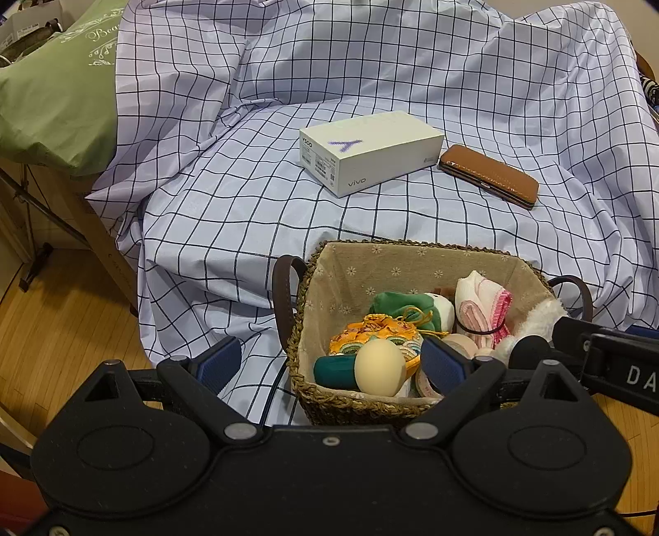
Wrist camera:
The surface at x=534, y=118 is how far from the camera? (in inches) 17.7 in
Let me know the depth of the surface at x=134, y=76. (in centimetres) 30.1 cm
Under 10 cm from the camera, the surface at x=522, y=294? Nope
